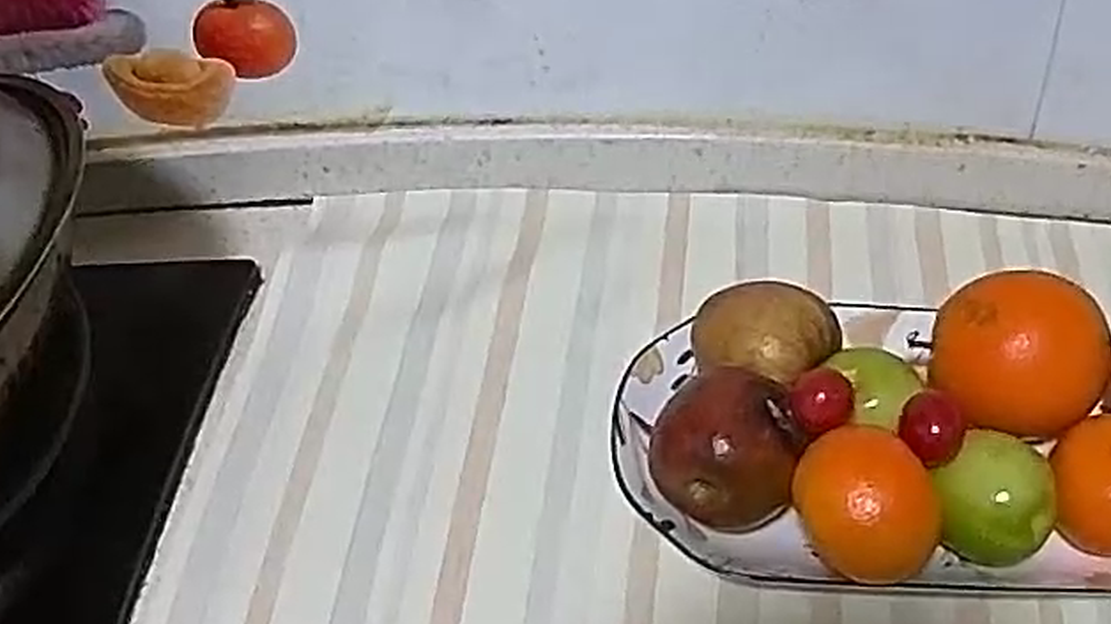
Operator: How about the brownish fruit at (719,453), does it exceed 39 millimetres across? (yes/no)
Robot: Yes.
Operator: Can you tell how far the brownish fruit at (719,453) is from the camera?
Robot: Estimated at 0.425 metres.
